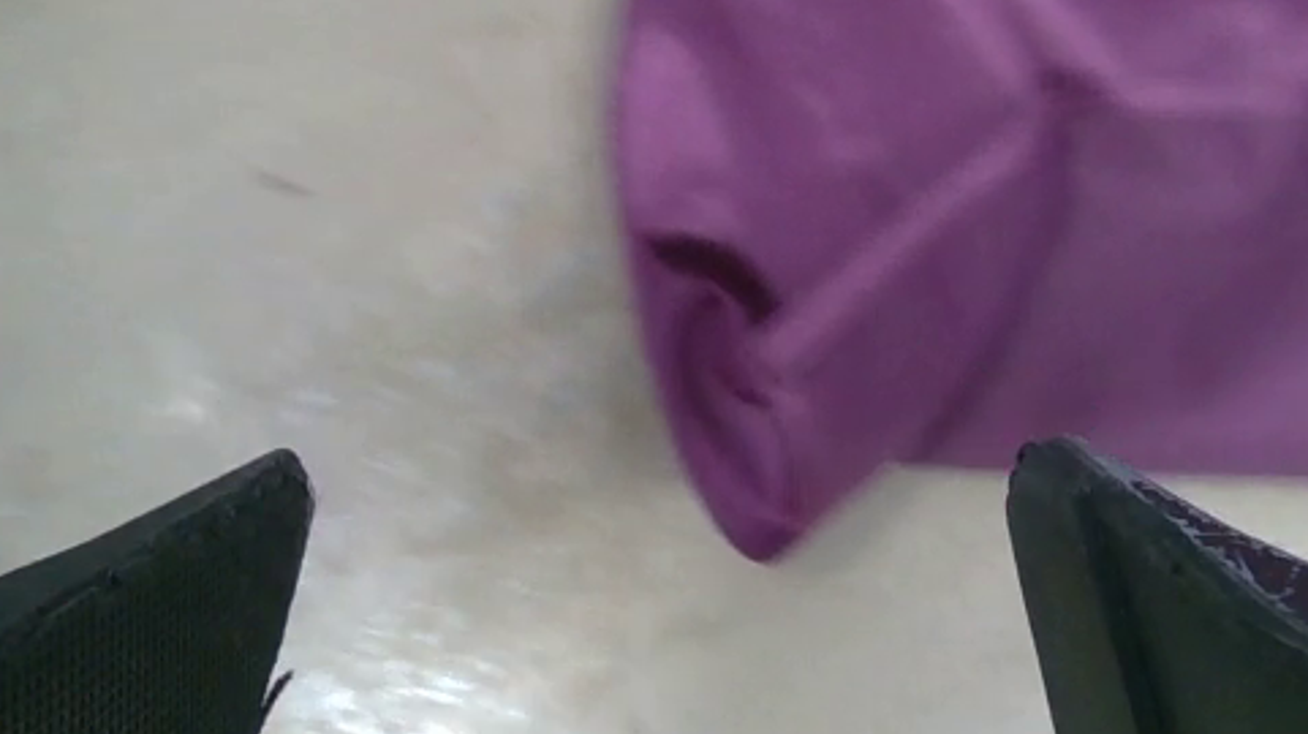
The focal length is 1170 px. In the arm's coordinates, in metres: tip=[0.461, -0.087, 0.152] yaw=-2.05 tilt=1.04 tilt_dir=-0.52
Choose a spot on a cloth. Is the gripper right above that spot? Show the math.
Cloth: at (1148, 150)
Spot straight below the gripper: (667, 493)
Error right in the picture ≈ 0.128 m
Error up in the picture ≈ 0.090 m
Picture right, in the arm's axes = (cos(yaw), sin(yaw)) = (cos(-2.05), sin(-2.05)) = (-0.461, -0.887)
Picture up, in the arm's axes = (-sin(yaw), cos(yaw)) = (0.887, -0.461)
Move = error right × picture right + error up × picture up = 0.128 × (-0.461, -0.887) + 0.090 × (0.887, -0.461) = (0.021, -0.155) m
Goal = tip + move = (0.461, -0.087) + (0.021, -0.155) = (0.482, -0.242) m
Distance to move = √(0.021² + (-0.155)²) = 0.156 m
Lined up (within 0.02 m)? 0.156 ≥ 0.02, so no
